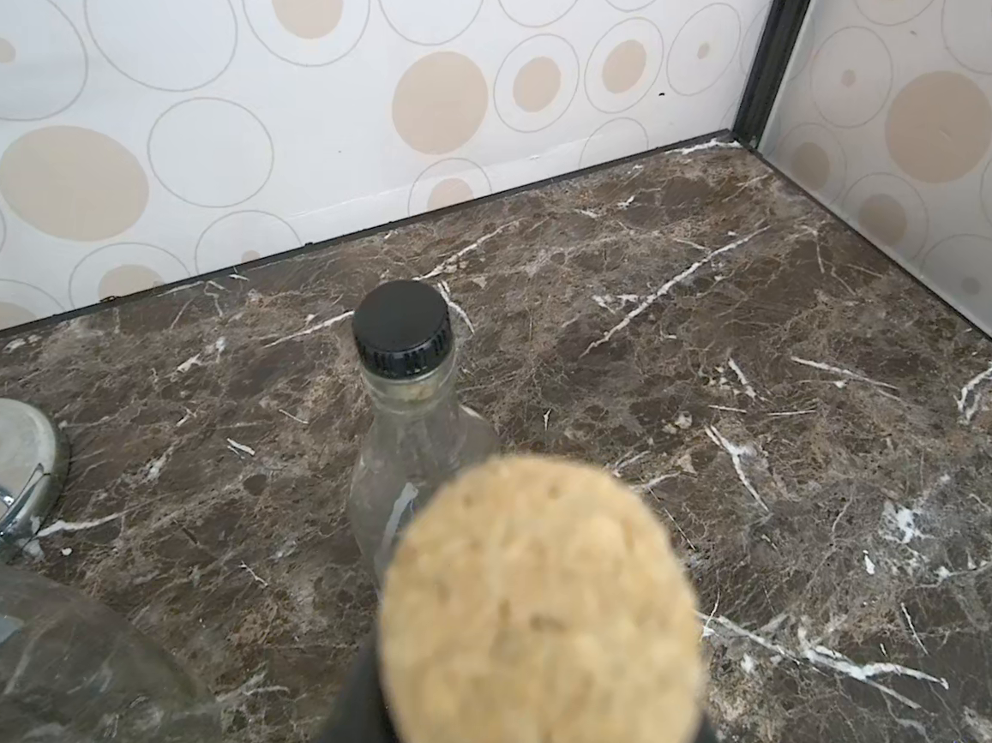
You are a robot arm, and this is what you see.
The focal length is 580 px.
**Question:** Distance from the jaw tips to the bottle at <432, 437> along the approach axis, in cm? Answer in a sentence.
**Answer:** The remaining forward travel before the fingers are even with the bottle at <432, 437> is 8.9 centimeters.

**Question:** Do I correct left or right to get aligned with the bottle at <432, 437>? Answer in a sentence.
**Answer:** Relative to my fingers, the bottle at <432, 437> is on my left.

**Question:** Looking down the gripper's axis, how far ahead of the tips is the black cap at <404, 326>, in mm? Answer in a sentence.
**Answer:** Along where the gripper points, the separation between its tips and the black cap at <404, 326> is 82 millimeters.

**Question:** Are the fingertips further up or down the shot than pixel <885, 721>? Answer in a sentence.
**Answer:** The fingertips are further up in the shot.

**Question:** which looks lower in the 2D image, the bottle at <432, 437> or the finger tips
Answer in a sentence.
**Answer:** The finger tips are lower in the 2D image.

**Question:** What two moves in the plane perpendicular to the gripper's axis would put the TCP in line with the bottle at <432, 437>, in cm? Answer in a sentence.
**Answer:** Aligning the claw with the bottle at <432, 437> in the end effector's frame takes 2.6 centimeters to the left and 4.0 centimeters down.

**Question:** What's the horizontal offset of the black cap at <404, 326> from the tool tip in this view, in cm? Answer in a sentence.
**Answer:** The lateral shift required before the jaws line up with the black cap at <404, 326> is 3.0 centimeters to the left.

